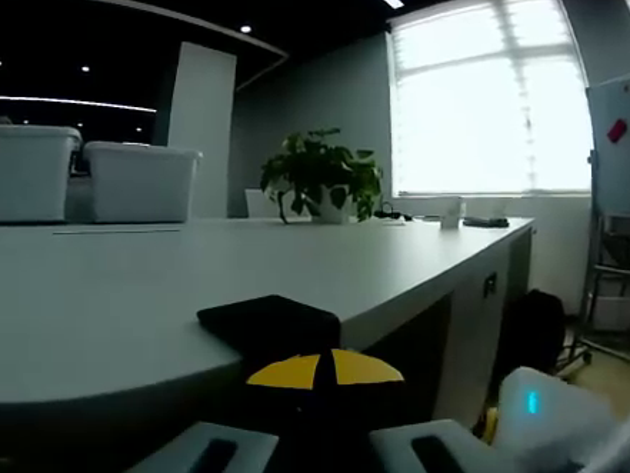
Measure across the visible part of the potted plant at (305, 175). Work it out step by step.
Real size ≈ 41.5 cm
Edges: (260, 176), (380, 174)
Apparent size = √((380 − 260)² + (176 − 174)²) = 120 px
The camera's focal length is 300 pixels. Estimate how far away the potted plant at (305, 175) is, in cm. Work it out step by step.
Depth = focal length × real size ÷ apparent size = 300 × 41.5 ÷ 120 = 103.8 cm
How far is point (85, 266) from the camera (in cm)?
21.9
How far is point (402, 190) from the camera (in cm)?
274.8
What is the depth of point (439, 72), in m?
2.470
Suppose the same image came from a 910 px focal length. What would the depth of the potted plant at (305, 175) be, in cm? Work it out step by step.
Depth = focal length × real size ÷ apparent size = 910 × 41.5 ÷ 120 = 314.7 cm
